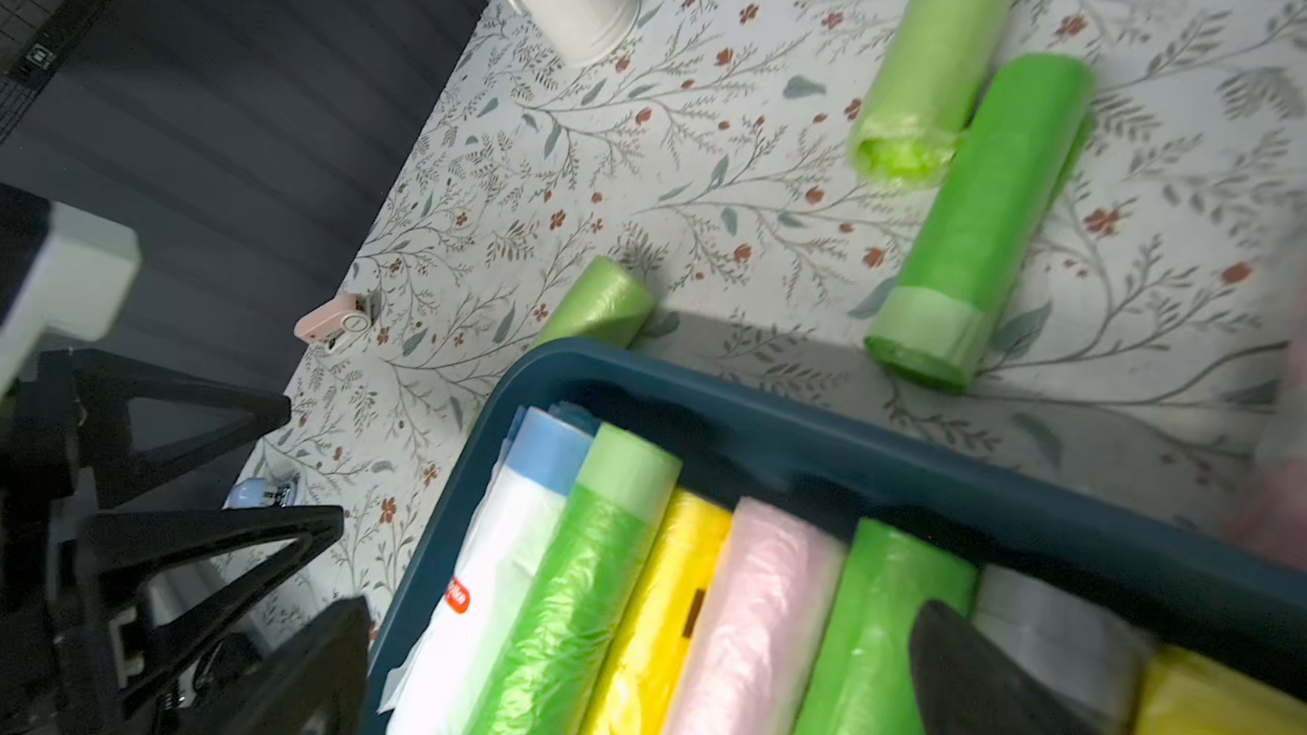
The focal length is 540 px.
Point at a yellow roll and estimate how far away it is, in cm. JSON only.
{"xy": [622, 724], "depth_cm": 22.3}
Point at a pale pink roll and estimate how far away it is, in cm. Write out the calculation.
Position in the image: (777, 569)
Edges: (687, 655), (803, 695)
Apparent size = sqrt((803 - 687)^2 + (695 - 655)^2) = 123 px
True size: about 4.4 cm
Distance = focal length * true size / apparent size = 540 * 4.4 / 123 = 19.3 cm
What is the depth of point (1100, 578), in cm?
17.9
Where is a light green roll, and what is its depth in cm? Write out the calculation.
Position in the image: (928, 81)
Edges: (900, 23), (988, 62)
Apparent size = sqrt((988 - 900)^2 + (62 - 23)^2) = 96 px
True size: about 4.8 cm
Distance = focal length * true size / apparent size = 540 * 4.8 / 96 = 27.0 cm
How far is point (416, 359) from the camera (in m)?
0.47
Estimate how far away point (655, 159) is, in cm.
41.5
